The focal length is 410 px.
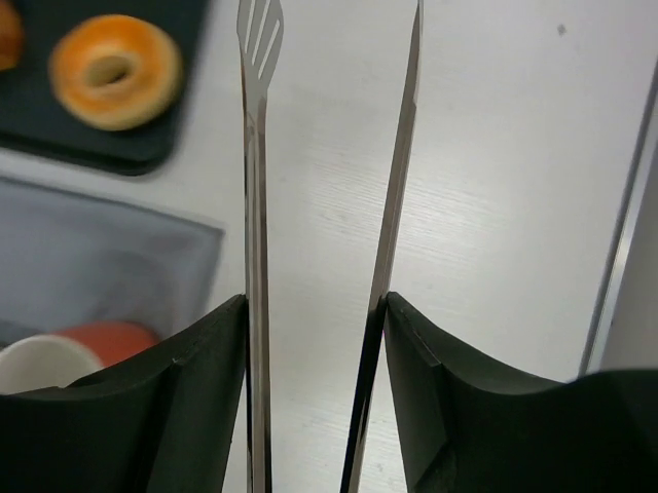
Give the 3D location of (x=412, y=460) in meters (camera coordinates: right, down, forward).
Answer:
(0.021, 0.053, 0.102)

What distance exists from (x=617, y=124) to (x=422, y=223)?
0.18 meters

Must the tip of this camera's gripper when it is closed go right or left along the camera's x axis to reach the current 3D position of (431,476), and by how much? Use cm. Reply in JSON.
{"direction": "right", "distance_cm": 2.6}

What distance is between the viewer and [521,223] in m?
0.34

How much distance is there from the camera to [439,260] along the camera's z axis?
1.113 ft

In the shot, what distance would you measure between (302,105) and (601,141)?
253 mm

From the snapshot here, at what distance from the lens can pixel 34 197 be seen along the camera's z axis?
340mm

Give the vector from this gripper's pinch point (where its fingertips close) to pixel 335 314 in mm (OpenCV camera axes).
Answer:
(9, 36, 192)

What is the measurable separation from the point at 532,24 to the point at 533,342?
0.877ft

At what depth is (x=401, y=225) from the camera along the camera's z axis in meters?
0.34

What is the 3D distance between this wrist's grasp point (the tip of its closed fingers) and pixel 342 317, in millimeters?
196

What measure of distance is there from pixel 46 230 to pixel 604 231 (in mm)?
471

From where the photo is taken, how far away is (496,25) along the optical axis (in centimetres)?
33.8

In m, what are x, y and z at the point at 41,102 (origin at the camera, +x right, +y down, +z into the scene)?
(-0.250, -0.127, 0.347)

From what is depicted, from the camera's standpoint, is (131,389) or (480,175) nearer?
(131,389)

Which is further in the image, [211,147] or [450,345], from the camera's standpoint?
[211,147]

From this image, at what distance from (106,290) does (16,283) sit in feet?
0.26

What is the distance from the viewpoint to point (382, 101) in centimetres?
34.0

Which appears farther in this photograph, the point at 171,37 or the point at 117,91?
the point at 171,37

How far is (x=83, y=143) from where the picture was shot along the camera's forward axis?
34.5 cm

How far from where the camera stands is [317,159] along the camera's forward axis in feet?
1.12

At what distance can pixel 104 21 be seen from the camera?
0.31 m

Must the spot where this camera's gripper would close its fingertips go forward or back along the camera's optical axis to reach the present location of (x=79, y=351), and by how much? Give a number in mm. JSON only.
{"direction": "forward", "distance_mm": 95}

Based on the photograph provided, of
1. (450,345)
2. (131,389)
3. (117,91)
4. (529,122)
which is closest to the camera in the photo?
(131,389)

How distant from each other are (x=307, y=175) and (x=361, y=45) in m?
0.12

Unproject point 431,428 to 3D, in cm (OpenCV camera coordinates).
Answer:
(2.0, 3.6, 8.1)

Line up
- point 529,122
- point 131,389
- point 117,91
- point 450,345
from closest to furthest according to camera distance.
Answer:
point 131,389 < point 450,345 < point 117,91 < point 529,122
